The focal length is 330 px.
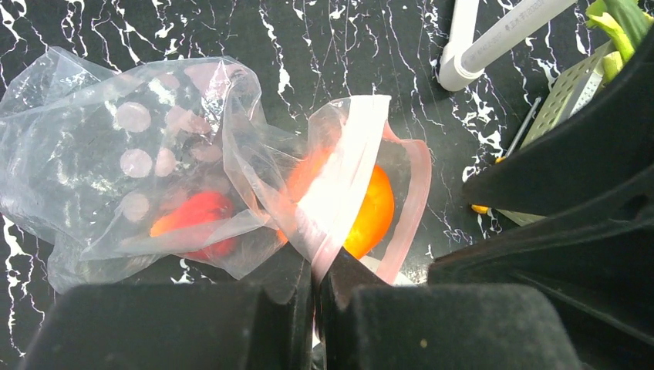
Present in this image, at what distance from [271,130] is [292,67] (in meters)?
0.07

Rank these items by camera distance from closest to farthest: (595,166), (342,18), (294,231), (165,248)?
(294,231) → (595,166) → (165,248) → (342,18)

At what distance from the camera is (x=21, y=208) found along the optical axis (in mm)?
310

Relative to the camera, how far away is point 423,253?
353mm

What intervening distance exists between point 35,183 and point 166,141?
0.13 meters

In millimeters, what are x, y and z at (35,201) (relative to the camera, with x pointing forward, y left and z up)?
(309, 268, -12)

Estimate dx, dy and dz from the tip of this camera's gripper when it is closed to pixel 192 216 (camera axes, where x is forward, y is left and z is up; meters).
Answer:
(0.159, 0.117, -0.008)

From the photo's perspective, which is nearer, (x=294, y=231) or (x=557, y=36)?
(x=294, y=231)

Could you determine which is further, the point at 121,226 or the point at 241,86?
the point at 241,86

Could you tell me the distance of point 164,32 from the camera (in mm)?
351

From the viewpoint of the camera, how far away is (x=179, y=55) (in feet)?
1.15

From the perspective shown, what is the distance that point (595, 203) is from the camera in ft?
0.34

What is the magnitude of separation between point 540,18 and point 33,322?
507mm

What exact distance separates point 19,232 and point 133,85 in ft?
0.59

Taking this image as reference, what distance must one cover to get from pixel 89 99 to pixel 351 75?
26.5 centimetres

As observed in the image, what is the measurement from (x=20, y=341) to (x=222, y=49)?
0.34 meters

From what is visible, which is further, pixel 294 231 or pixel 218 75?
pixel 218 75

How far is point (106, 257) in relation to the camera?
307mm

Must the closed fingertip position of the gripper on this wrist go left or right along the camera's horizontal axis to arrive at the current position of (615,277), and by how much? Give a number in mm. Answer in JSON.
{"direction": "right", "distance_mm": 94}

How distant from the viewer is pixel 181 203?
0.31 m

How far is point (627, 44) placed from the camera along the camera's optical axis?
0.29 metres

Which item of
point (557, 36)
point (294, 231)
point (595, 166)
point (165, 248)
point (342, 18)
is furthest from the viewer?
point (557, 36)

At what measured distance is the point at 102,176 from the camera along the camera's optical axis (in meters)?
0.31

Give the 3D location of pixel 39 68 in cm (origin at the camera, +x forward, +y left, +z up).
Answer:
(32.9, 28.1, 11.9)

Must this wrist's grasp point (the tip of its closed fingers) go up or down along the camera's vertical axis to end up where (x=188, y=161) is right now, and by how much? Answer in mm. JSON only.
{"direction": "up", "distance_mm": 43}

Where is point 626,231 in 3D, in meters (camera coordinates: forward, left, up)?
(0.092, -0.085, -0.012)

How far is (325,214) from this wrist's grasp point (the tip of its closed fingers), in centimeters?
4.4
